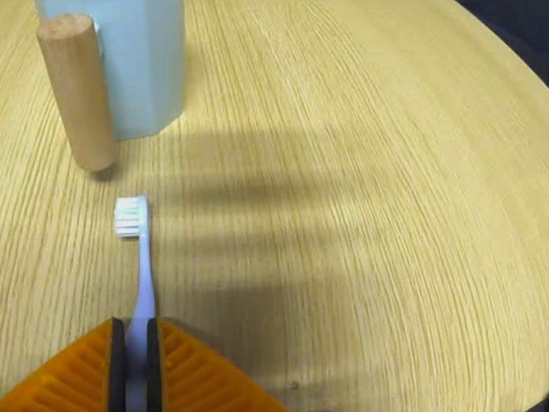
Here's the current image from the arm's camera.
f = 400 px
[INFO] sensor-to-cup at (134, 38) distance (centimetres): 15
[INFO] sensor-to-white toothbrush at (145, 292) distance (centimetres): 15
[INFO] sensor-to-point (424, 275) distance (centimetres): 19
